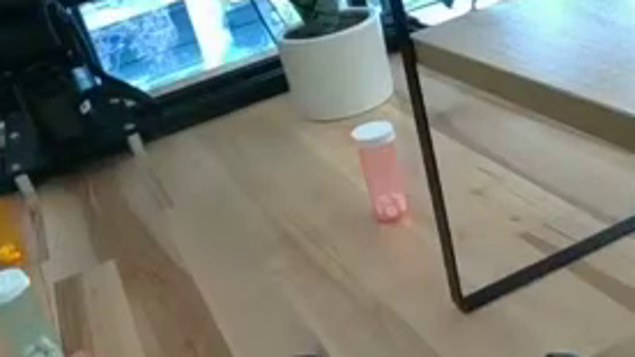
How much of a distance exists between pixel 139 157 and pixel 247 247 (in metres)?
0.252

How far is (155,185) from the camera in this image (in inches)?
25.56

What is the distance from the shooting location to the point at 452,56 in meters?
0.296

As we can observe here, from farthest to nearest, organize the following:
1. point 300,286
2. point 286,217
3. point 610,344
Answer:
point 286,217
point 300,286
point 610,344

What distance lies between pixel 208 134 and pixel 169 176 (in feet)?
0.282

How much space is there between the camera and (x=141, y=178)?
669 mm

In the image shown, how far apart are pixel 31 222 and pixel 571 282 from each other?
18.06 inches

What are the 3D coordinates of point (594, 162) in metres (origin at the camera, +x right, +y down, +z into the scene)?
(0.186, -0.011, 0.489)

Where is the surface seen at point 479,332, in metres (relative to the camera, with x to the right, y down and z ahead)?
(0.082, 0.077, 0.363)

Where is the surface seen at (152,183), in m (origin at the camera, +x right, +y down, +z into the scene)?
(-0.139, 0.006, 0.651)

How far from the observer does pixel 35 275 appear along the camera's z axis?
55.1 cm

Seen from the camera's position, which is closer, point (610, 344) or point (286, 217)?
point (610, 344)

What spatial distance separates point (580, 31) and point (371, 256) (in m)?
0.215

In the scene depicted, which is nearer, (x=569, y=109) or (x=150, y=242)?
(x=569, y=109)

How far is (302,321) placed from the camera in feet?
1.348

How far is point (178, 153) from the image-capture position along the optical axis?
70.6cm

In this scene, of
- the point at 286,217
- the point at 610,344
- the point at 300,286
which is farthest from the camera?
the point at 286,217

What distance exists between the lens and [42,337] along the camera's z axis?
42.5cm

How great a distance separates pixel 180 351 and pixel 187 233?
0.144 metres

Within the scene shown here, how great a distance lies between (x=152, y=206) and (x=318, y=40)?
7.81 inches

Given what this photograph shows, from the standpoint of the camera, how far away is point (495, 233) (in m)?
0.441

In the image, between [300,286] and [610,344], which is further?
[300,286]

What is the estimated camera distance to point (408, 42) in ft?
1.068
